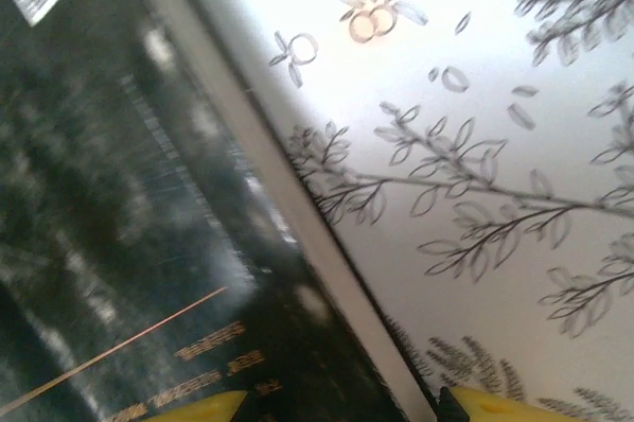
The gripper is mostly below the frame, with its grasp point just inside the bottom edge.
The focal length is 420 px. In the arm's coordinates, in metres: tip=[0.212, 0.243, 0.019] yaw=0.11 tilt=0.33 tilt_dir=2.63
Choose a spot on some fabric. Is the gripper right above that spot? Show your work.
Fabric: at (481, 145)
Spot straight below the gripper: (347, 408)
Offset right in the image: about 0.024 m
Offset up in the image: about 0.058 m
Image right, in the arm's axes = (cos(yaw), sin(yaw)) = (cos(0.11), sin(0.11)) = (0.994, 0.110)
Image up, in the arm's axes = (-sin(yaw), cos(yaw)) = (-0.110, 0.994)
Move = offset right * image right + offset up * image up = 0.024 * (0.994, 0.110) + 0.058 * (-0.110, 0.994) = (0.017, 0.060) m
Target = tip + move = (0.212, 0.243) + (0.017, 0.060) = (0.229, 0.303) m
Length of the move = sqrt(0.017^2 + 0.060^2) = 0.062 m
Lined up (within 0.02 m)? 0.062 >= 0.02, so no
